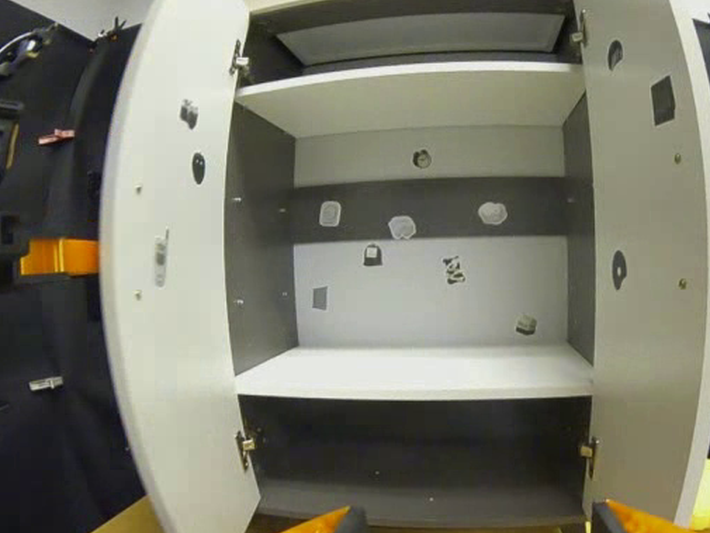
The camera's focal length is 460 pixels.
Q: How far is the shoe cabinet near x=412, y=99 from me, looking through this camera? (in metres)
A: About 0.315 metres.
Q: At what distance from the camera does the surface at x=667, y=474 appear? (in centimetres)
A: About 11.5 centimetres.
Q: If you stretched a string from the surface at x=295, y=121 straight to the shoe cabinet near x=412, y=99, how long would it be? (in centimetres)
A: About 10.5 centimetres.
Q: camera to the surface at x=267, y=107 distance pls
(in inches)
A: About 13.0 inches.
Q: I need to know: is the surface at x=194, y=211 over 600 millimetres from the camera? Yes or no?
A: No.
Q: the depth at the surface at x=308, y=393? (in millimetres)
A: About 278 millimetres.
